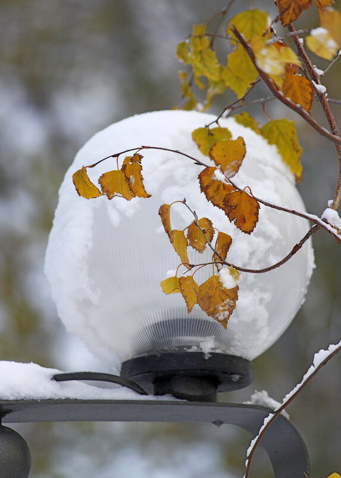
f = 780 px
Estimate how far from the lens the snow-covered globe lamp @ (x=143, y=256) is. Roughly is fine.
Depth: 75 centimetres.
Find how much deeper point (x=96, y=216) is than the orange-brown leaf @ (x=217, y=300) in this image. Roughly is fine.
Approximately 10 centimetres.
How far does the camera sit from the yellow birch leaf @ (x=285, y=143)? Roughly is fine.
I'd estimate 83 centimetres.
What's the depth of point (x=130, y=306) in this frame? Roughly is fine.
Approximately 77 centimetres.
